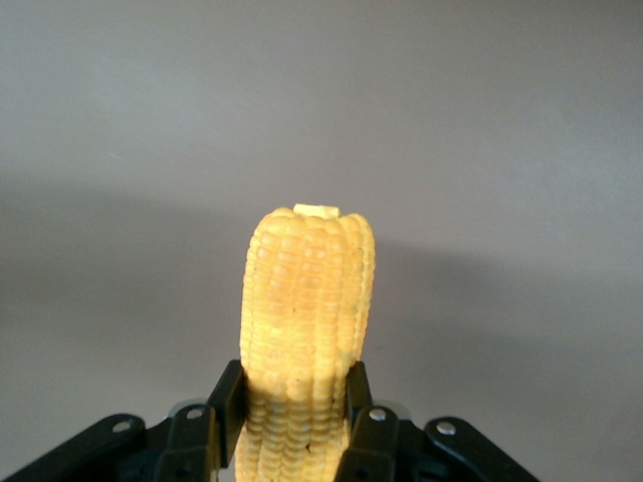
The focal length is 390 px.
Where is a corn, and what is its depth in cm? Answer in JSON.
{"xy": [311, 253], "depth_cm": 13.7}
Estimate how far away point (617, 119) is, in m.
0.308
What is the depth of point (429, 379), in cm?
34.5
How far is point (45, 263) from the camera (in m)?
0.337
